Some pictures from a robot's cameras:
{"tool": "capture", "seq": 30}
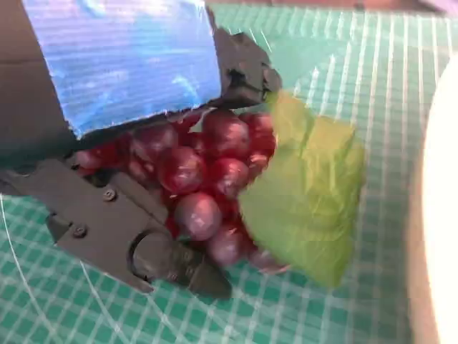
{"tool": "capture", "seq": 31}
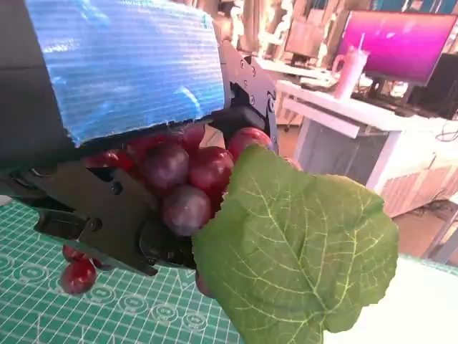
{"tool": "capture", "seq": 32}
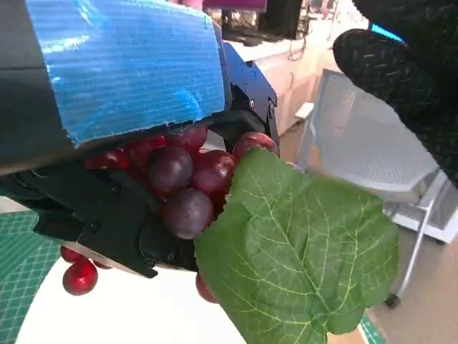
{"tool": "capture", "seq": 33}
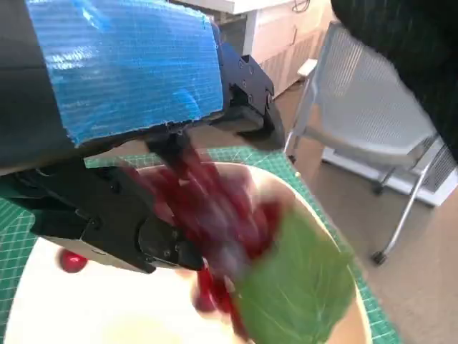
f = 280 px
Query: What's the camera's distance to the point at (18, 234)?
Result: 28.1 cm
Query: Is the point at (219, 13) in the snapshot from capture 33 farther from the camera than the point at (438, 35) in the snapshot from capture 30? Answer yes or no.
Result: yes
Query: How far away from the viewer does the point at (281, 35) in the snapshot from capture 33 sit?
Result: 165.7 cm
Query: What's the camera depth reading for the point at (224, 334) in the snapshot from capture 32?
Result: 24.7 cm
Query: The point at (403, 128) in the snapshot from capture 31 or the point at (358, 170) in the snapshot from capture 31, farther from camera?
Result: the point at (358, 170) in the snapshot from capture 31
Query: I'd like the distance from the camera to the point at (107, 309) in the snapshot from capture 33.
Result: 22.9 cm
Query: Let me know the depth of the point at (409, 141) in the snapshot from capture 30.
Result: 15.8 cm
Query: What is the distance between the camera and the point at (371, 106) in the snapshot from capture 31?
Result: 143.8 cm
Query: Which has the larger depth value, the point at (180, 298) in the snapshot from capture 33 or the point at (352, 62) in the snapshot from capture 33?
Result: the point at (352, 62) in the snapshot from capture 33
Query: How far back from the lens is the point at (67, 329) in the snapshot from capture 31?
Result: 20.6 cm
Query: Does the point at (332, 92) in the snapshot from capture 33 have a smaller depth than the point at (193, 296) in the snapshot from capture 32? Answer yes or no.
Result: no
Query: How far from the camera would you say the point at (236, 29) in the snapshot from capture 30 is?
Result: 24.2 cm
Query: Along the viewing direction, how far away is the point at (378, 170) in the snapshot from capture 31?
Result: 143.0 cm
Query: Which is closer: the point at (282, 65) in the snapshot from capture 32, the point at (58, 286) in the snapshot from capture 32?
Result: the point at (58, 286) in the snapshot from capture 32
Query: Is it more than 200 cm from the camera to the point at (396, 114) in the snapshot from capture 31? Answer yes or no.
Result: no
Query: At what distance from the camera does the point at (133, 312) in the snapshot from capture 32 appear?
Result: 25.6 cm
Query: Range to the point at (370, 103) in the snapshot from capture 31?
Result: 150.2 cm
